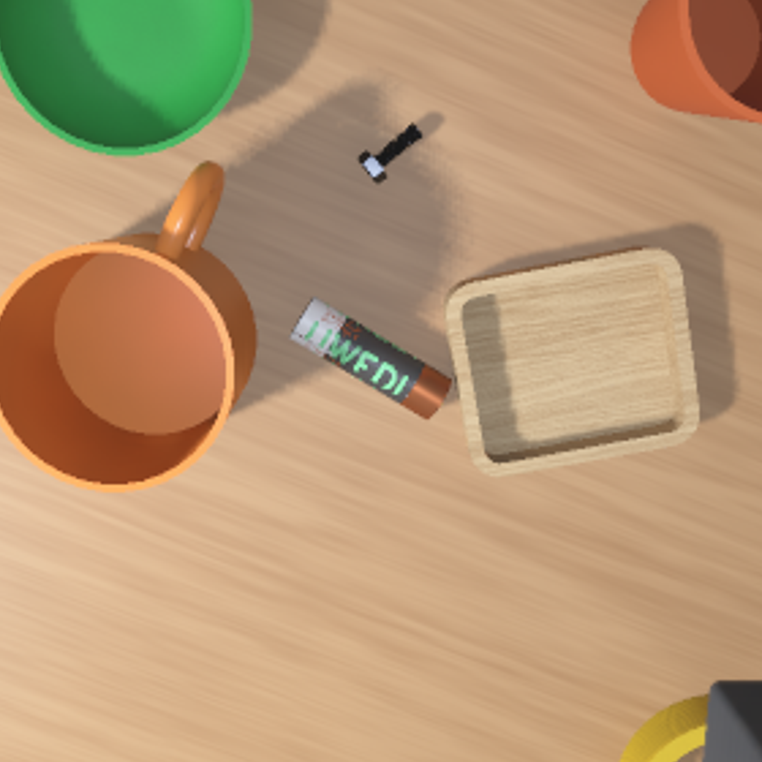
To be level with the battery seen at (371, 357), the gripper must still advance 28.1 cm.
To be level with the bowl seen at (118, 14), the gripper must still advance 30.6 cm.
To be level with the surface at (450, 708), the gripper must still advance 29.3 cm.
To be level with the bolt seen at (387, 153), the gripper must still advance 29.6 cm.
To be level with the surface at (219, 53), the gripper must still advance 29.9 cm.
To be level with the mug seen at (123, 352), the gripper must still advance 30.0 cm.
